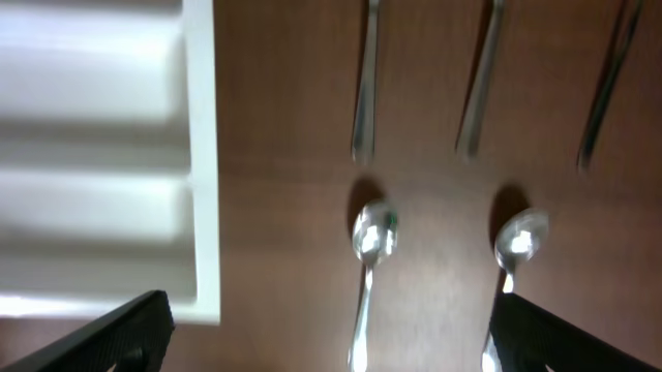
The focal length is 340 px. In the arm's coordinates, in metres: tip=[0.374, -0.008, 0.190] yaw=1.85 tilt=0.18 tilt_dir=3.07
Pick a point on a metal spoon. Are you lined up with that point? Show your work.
Metal spoon: pixel (375, 223)
Where the gripper would land: (314, 165)
Gap right in the image ≈ 0.053 m
Gap up in the image ≈ -0.051 m
Image right, in the arm's axes = (cos(yaw), sin(yaw)) = (cos(1.85), sin(1.85)) = (-0.276, 0.961)
Image up, in the arm's axes = (-sin(yaw), cos(yaw)) = (-0.961, -0.276)
Move = gap right · image right + gap up · image up = 0.053 · (-0.276, 0.961) + (-0.051) · (-0.961, -0.276) = (0.034, 0.065) m
Goal = tip + move = (0.374, -0.008) + (0.034, 0.065) = (0.408, 0.057) m
Distance to move = √(0.034² + 0.065²) = 0.073 m
Lined up (within 0.02 m)? 0.073 ≥ 0.02, so no
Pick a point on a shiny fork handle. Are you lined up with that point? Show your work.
Shiny fork handle: pixel (364, 117)
Where the gripper would land: (314, 165)
Gap right in the image ≈ 0.041 m
Gap up in the image ≈ 0.041 m
Image right, in the arm's axes = (cos(yaw), sin(yaw)) = (cos(1.85), sin(1.85)) = (-0.276, 0.961)
Image up, in the arm's axes = (-sin(yaw), cos(yaw)) = (-0.961, -0.276)
Move = gap right · image right + gap up · image up = 0.041 · (-0.276, 0.961) + 0.041 · (-0.961, -0.276) = (-0.051, 0.028) m
Goal = tip + move = (0.374, -0.008) + (-0.051, 0.028) = (0.323, 0.020) m
Distance to move = √((-0.051)² + 0.028²) = 0.058 m
Lined up (within 0.02 m)? 0.058 ≥ 0.02, so no
